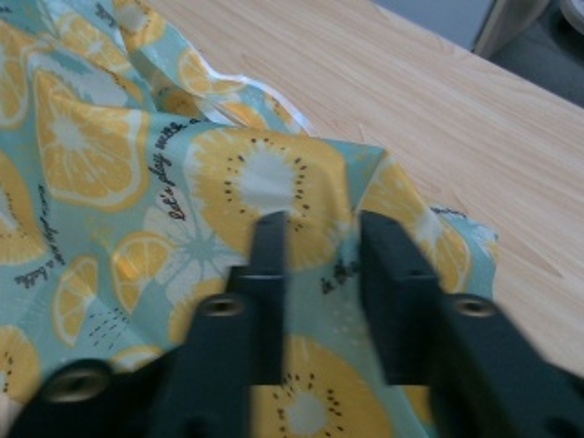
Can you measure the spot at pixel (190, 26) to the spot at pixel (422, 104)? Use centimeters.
24.9
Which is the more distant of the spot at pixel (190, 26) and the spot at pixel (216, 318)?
spot at pixel (190, 26)
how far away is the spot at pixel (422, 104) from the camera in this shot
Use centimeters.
35.6
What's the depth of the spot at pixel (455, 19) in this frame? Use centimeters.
128.8
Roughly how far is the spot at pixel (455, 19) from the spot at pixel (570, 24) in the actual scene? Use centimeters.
67.3
